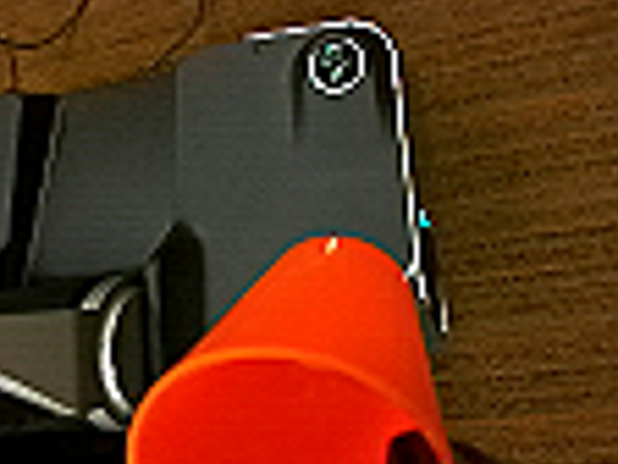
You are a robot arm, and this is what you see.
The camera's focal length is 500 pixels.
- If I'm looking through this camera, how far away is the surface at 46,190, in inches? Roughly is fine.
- 23 inches
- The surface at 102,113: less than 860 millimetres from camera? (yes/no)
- yes
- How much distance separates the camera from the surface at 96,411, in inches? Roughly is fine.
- 16 inches
